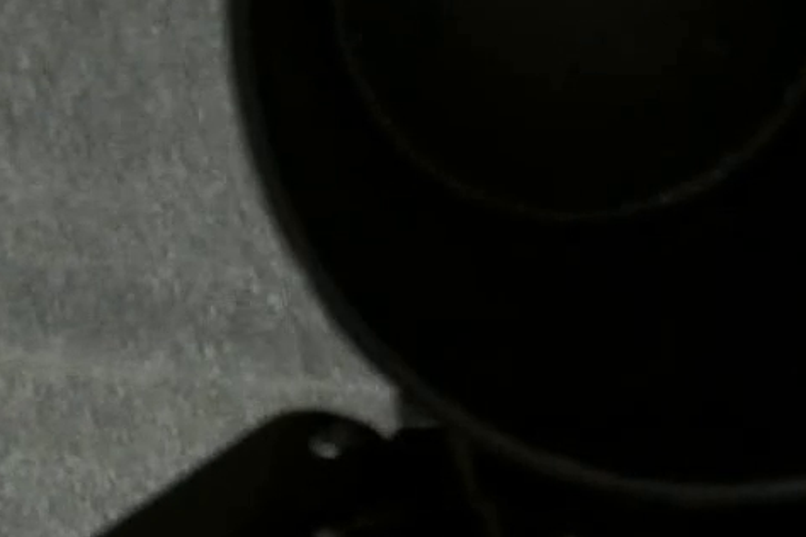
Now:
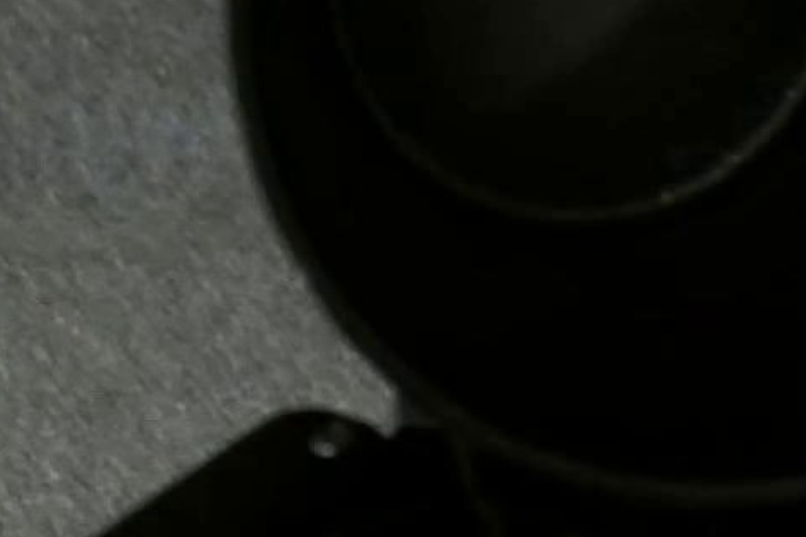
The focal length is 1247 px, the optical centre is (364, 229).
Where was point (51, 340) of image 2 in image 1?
out of view
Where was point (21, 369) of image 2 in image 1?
out of view
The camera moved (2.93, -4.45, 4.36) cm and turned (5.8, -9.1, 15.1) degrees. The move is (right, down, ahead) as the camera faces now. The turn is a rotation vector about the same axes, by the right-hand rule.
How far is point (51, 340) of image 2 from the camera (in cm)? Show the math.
Same point in image 1: out of view, so can't triangulate
Depth ≈ 25.6 cm
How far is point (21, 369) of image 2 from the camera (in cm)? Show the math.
Same point in image 1: out of view, so can't triangulate
Depth ≈ 25.8 cm
